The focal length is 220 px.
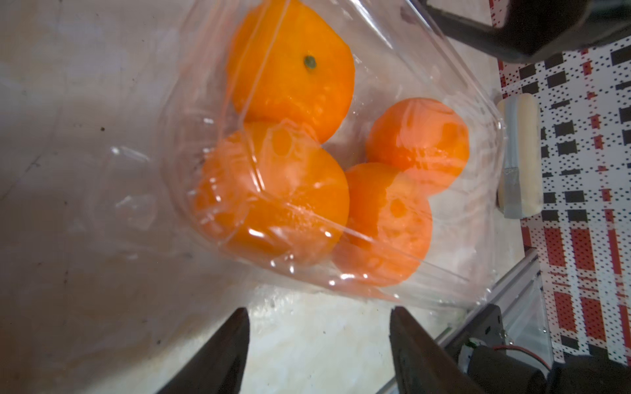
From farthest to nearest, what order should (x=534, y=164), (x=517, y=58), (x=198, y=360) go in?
(x=534, y=164) > (x=517, y=58) > (x=198, y=360)

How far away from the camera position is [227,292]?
5.38 inches

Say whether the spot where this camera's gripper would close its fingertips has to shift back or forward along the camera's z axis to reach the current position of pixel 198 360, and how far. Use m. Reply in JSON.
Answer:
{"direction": "back", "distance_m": 0.030}

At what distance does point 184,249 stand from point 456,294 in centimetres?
29.8

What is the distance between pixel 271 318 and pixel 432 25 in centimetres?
20.9

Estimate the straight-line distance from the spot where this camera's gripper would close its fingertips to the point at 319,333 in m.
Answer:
0.088

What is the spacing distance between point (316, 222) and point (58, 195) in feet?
0.391

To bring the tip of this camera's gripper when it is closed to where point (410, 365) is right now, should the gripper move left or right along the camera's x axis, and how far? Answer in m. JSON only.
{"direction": "right", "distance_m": 0.032}

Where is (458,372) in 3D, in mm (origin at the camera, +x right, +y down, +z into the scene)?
(39, 47, 62)

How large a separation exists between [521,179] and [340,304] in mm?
326

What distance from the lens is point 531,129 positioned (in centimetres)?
32.6

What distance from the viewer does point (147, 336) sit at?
0.377ft

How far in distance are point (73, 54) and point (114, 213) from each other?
0.074m

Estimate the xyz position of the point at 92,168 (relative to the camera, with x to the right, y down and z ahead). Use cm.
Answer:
(-11.1, -1.2, 10.8)

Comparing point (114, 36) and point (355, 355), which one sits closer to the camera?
point (114, 36)

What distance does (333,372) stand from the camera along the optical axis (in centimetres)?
17.3

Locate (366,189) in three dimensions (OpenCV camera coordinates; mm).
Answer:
(28, -3, 130)

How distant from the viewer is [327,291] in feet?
0.569

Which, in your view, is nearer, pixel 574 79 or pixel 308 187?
pixel 308 187

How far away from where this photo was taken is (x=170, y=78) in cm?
12.8

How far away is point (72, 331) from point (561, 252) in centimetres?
62.9

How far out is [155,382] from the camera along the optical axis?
116 millimetres

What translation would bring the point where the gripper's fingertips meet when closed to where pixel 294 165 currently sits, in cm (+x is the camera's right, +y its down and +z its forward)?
(-1.1, -6.3, 0.4)

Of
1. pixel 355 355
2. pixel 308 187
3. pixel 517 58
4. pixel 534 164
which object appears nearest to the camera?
pixel 308 187

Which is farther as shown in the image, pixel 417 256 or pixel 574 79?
pixel 574 79

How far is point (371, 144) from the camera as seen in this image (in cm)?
17.1

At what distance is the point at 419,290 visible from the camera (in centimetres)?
23.4
